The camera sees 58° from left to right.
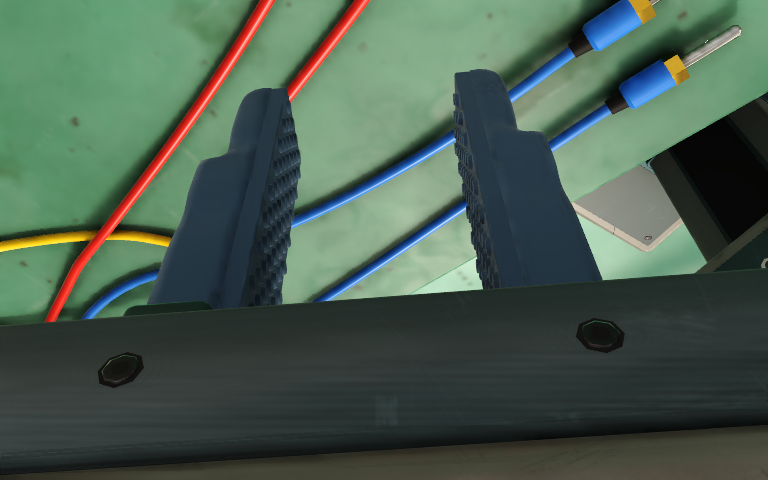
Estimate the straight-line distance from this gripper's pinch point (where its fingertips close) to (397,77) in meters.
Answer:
0.205

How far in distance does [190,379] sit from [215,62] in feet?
1.004

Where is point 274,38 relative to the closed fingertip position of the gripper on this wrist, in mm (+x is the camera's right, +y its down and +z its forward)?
(-52, -72, 183)

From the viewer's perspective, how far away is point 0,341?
79 millimetres

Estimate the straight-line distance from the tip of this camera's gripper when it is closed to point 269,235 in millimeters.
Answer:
51

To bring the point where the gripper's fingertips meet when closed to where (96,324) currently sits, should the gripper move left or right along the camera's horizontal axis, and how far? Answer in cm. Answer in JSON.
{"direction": "left", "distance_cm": 3.1}

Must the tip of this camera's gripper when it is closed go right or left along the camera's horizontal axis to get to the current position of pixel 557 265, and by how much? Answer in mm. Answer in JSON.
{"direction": "right", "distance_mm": 27}

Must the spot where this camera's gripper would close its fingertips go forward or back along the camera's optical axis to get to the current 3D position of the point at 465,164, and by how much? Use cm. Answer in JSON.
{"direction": "back", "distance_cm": 1.8}

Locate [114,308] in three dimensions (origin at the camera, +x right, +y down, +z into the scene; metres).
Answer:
(-0.177, 0.045, 0.458)

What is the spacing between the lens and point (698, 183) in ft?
3.000

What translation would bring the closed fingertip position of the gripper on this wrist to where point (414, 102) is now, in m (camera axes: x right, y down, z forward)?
(0.018, -0.044, 0.206)

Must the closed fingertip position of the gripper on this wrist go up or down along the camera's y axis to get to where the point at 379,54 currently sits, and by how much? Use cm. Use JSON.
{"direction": "up", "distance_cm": 6.5}

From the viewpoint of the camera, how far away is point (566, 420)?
0.064 meters

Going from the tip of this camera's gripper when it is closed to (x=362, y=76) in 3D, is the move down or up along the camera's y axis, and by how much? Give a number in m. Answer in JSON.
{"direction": "up", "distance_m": 0.056}

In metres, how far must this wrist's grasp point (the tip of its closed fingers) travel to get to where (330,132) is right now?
0.220

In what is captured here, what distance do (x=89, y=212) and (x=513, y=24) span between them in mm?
262

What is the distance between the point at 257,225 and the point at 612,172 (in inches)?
12.66

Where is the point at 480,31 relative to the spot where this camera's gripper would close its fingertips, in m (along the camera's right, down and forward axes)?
(0.050, -0.075, 0.182)

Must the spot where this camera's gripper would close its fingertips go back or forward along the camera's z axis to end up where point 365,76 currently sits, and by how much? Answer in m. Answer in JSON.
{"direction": "forward", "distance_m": 0.196}

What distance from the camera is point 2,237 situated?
1.377 feet
